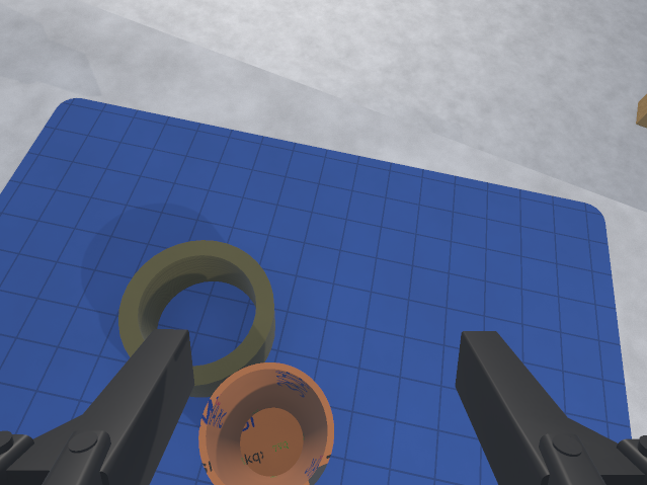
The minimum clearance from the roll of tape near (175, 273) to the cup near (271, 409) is 1.4 centimetres.
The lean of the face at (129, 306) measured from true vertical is 90°.
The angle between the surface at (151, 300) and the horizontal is 90°.
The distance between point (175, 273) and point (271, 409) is 11.8 centimetres.
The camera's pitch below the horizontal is 62°.
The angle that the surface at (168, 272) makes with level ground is 90°.
